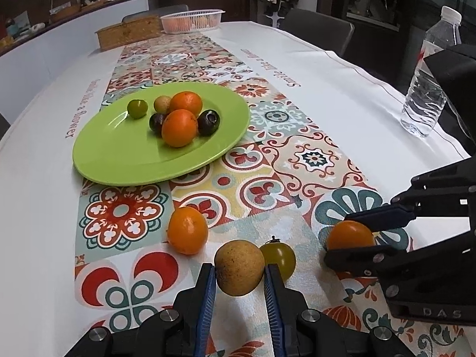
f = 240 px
If you faced the camera, which of your ears, right or left, would be farther from the wicker box at (143,28)?
Left.

Wiping the photo from its left edge toward its right edge, which gets reached sooner, the table runner at (286,182) or the orange fruit at (186,232)?
The orange fruit.

For someone behind the camera facing the same way, is the wicker box at (143,28) on their left-hand side?
Yes.

Which half of the picture would contain the part of the green plate at (117,148), right or left, after a flip that keeps the left and right edges where they are?
Left.

Turn this picture upside down. Is the orange fruit at (186,232) then on the left or right of the table runner at (286,182)?
Right.

